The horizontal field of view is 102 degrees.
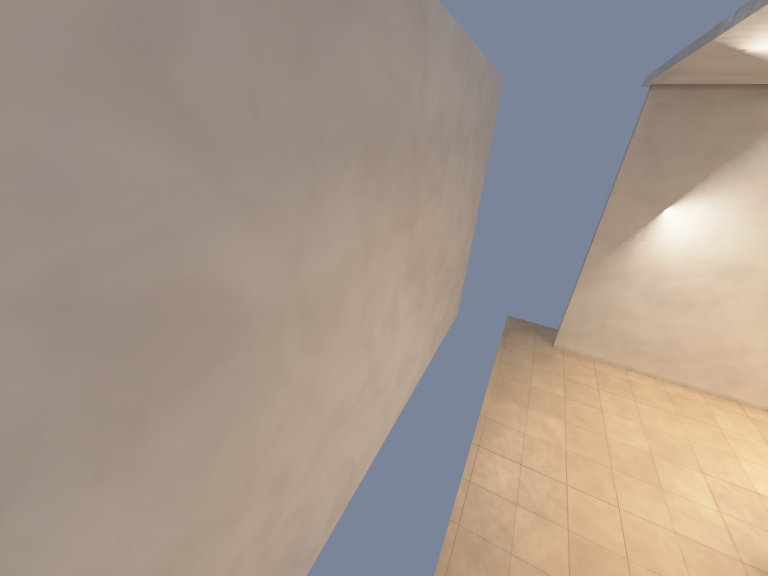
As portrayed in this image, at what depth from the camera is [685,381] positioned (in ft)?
10.959

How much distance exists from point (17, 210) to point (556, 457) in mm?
3213

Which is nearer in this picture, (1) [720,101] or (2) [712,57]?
(2) [712,57]

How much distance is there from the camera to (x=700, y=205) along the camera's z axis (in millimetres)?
2758

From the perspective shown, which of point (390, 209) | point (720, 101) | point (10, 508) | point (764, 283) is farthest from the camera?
point (764, 283)

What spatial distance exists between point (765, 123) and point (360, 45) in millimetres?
3401

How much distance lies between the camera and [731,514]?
220.7 centimetres

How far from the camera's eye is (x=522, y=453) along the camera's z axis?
2.540m

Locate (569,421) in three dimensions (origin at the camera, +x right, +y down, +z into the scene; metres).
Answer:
(1.719, 1.237, 2.860)

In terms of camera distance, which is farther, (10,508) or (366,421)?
(366,421)

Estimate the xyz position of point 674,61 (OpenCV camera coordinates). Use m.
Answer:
(1.887, -1.471, 2.005)

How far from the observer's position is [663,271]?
120.50 inches

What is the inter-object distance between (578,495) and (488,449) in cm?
65.9

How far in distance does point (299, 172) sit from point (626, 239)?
3.465 metres

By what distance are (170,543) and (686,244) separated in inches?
163.21

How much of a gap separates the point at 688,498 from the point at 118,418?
137.98 inches

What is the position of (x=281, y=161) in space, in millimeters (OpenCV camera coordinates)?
(-278, -343, 837)

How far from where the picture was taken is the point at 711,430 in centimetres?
286.3

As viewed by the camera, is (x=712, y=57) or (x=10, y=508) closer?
(x=10, y=508)

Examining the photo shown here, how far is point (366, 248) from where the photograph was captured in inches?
55.46

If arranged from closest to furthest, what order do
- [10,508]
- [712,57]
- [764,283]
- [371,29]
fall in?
[10,508]
[371,29]
[712,57]
[764,283]

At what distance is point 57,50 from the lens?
430 mm

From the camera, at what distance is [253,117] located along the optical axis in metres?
0.728
